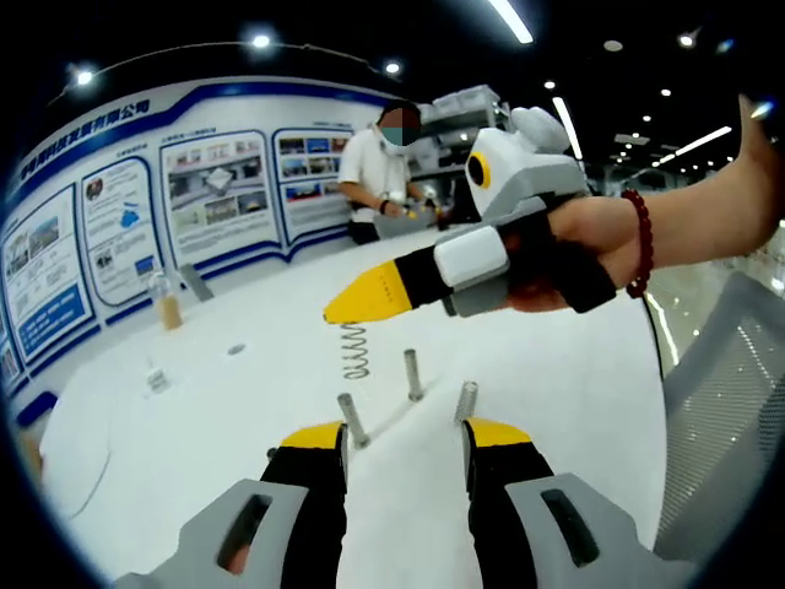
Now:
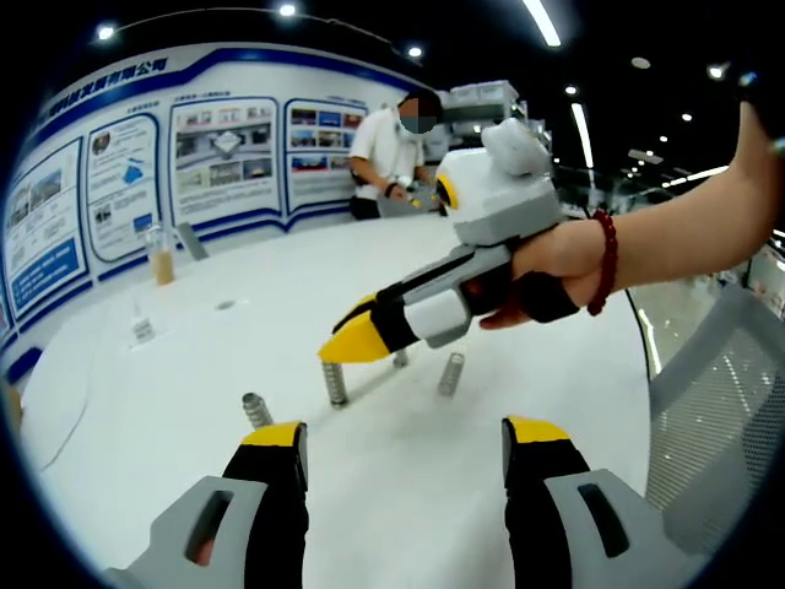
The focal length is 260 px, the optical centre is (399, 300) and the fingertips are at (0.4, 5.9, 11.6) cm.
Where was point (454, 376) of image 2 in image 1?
[469, 404]
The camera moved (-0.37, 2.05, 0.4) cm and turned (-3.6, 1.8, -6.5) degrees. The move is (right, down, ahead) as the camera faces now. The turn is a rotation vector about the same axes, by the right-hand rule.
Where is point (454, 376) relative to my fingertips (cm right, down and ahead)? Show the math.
Same point in image 1: (469, 404)
Lens distortion: too large to triangulate
Depth by eye ~ 23.0 cm
Right of the camera ~ 5.1 cm
Down from the camera ~ 7.0 cm
Offset = (right, down, depth) - fingertips = (5.1, 7.0, 23.0) - (0.4, 5.9, 11.6) = (4.7, 1.1, 11.4) cm
Between the fingers? no
